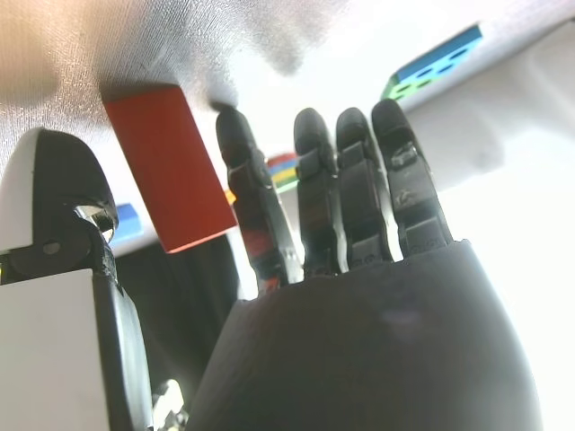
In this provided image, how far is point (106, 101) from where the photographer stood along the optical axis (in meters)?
0.099

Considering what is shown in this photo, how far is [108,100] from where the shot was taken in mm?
98

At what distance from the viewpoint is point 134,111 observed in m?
0.103

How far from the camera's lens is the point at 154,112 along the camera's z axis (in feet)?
0.344

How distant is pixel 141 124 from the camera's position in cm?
10.4
